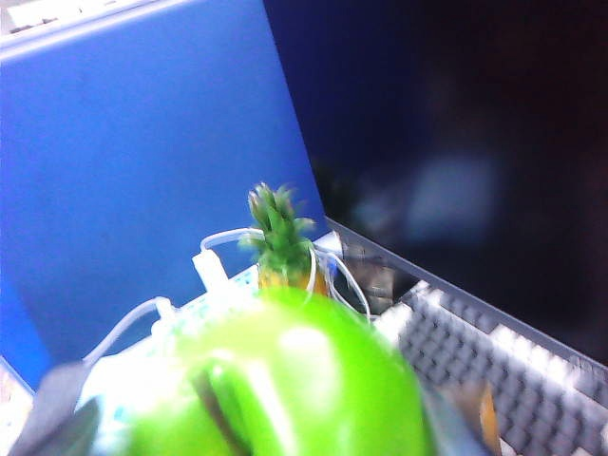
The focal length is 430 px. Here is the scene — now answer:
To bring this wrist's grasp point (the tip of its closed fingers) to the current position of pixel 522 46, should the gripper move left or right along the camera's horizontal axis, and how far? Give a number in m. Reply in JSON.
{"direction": "right", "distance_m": 0.114}

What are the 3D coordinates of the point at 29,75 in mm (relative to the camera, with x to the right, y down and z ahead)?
(-303, -164, 470)

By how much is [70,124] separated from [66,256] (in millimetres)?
167

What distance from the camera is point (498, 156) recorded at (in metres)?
0.26

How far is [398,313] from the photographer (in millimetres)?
567

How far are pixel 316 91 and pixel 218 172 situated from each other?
0.952 feet

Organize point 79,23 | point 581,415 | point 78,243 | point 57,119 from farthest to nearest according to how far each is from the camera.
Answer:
point 78,243 → point 57,119 → point 79,23 → point 581,415

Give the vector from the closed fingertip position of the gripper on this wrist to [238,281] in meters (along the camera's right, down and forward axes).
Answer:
(-0.107, 0.054, 0.617)

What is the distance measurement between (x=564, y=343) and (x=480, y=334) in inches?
7.89

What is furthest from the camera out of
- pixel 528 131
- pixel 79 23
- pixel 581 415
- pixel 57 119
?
pixel 57 119

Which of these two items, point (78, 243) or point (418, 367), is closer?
point (418, 367)

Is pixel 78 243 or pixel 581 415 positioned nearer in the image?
pixel 581 415

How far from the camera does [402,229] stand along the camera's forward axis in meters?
0.40

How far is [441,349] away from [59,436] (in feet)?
1.58

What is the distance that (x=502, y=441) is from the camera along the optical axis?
406 millimetres

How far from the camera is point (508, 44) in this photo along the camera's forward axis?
21.9 centimetres

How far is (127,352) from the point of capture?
64.5 cm

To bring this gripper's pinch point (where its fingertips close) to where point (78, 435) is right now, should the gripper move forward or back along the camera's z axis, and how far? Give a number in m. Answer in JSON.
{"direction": "back", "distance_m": 0.018}

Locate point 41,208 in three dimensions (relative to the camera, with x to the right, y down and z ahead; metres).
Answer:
(-0.323, -0.022, 0.523)

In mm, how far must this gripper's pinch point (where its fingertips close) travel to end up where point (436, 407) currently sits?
36

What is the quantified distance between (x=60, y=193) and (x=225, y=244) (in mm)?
243

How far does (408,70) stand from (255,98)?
1.301 feet

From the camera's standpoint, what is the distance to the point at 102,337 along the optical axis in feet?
2.03

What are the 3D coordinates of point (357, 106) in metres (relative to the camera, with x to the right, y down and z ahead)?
(0.040, -0.099, 0.357)

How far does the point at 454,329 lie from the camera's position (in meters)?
0.52

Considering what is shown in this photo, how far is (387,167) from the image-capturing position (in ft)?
1.21

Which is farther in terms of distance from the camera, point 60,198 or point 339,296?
point 339,296
